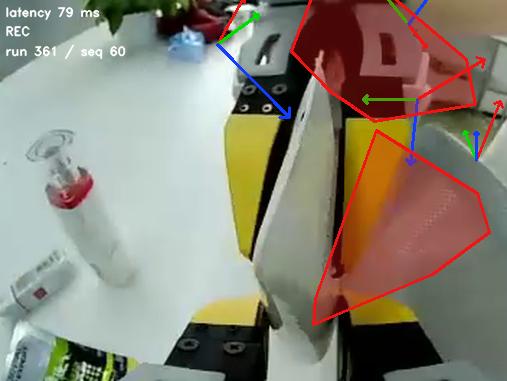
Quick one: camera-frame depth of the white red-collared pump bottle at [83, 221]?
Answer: I'd say 22.1 cm.
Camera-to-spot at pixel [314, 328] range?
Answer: The depth is 9.9 cm.
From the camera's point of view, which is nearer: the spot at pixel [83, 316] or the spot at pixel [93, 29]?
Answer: the spot at pixel [83, 316]
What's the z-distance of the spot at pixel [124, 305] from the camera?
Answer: The spot at pixel [124, 305] sits about 27.5 cm away.
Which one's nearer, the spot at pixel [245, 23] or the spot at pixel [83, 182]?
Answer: Pretty sure it's the spot at pixel [83, 182].
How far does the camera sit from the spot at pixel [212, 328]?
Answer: Close to 9.1 cm.
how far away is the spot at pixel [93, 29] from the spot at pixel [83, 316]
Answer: Looks like 148.7 cm.
